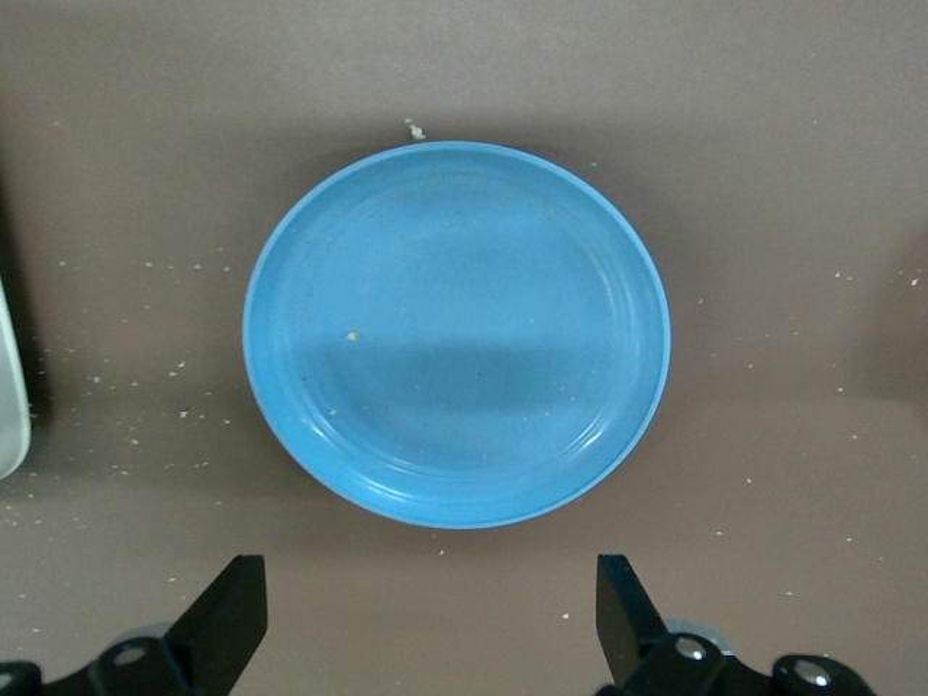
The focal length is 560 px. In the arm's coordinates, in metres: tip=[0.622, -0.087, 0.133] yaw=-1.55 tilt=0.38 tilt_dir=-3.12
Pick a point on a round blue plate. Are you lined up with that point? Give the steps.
Round blue plate: pixel (458, 319)
Going straight down, the gripper lands at: (448, 357)
Error right in the image ~ 0.006 m
Error up in the image ~ 0.020 m
Image right, in the arm's axes = (cos(yaw), sin(yaw)) = (cos(-1.55), sin(-1.55)) = (0.021, -1.000)
Image up, in the arm's axes = (-sin(yaw), cos(yaw)) = (1.000, 0.021)
Move = error right * image right + error up * image up = 0.006 * (0.021, -1.000) + 0.020 * (1.000, 0.021) = (0.020, -0.006) m
New position = tip + move = (0.622, -0.087) + (0.020, -0.006) = (0.642, -0.093) m
Length of the move = sqrt(0.020**2 + (-0.006)**2) = 0.021 m
Lined up (within 0.02 m)? 0.021 >= 0.02, so no
